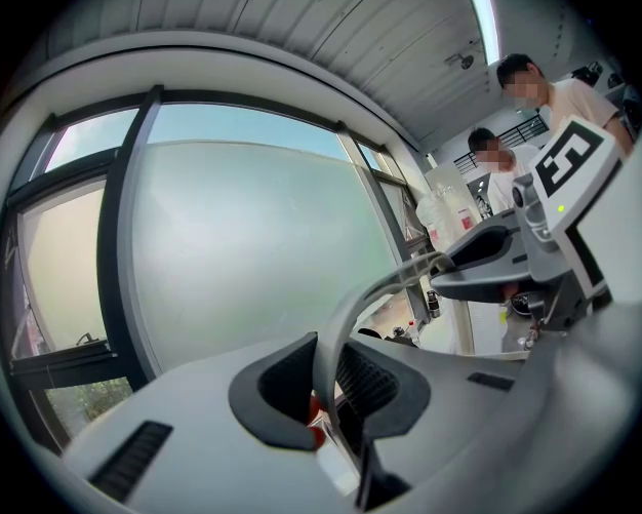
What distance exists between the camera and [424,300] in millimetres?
1165

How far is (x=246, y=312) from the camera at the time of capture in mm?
564

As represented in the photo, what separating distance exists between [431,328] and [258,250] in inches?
53.51

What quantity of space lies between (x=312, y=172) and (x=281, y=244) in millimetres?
600

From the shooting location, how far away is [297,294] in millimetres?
703

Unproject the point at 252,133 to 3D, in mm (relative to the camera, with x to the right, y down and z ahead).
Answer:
(-453, -820, 822)

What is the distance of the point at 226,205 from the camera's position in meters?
0.627

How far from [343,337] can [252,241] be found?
2.185 feet

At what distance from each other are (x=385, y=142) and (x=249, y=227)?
2.280m

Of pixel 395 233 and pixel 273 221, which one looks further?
pixel 395 233

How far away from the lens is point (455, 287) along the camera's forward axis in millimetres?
114

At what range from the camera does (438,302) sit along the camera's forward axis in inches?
45.98

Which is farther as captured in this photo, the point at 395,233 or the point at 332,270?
the point at 395,233

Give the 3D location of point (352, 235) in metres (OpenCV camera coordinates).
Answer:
(0.211, -0.145, 1.024)

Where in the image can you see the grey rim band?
[345, 314]

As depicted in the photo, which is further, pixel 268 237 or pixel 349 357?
pixel 268 237

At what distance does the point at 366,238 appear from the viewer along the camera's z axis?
1.106 metres

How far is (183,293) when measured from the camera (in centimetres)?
45.4
